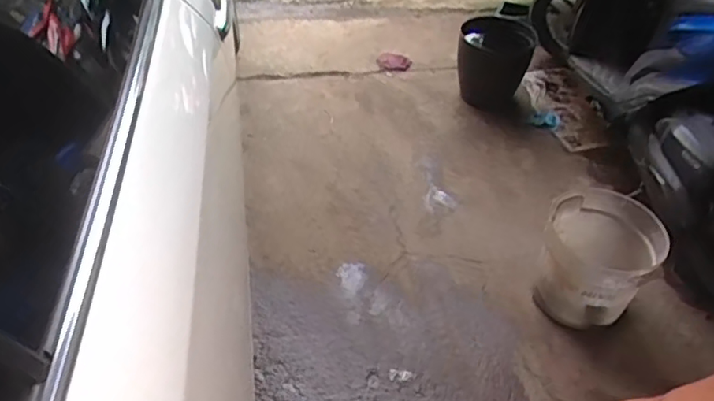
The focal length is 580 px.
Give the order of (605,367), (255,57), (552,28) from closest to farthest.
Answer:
(605,367)
(552,28)
(255,57)

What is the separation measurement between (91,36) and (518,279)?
1326 mm

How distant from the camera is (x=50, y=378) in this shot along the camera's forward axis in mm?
401

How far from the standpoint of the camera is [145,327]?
55.08 inches

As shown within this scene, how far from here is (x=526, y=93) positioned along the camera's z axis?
2.267 metres

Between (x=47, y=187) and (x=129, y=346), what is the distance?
16.51 inches

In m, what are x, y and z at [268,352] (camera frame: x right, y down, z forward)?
(-0.236, 0.405, 1.542)

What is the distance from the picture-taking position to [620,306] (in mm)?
1517

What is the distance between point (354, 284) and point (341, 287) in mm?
39

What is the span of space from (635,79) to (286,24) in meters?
1.755

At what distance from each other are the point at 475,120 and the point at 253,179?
2.840 feet

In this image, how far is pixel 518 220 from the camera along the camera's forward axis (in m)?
1.833

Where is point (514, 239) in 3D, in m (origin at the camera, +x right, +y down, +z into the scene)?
(0.485, 0.122, 1.775)

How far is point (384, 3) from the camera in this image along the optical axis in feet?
9.268

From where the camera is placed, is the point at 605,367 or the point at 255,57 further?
the point at 255,57

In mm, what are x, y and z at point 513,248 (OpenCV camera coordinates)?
(477, 147, 1753)

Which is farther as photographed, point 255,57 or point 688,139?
point 255,57

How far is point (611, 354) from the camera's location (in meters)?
1.542

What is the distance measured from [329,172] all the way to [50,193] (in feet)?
3.216

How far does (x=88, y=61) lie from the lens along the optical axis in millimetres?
1482

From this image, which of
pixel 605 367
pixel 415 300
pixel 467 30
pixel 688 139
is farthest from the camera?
pixel 467 30

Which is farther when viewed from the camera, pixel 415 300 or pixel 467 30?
pixel 467 30

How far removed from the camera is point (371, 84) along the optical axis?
2.424 meters
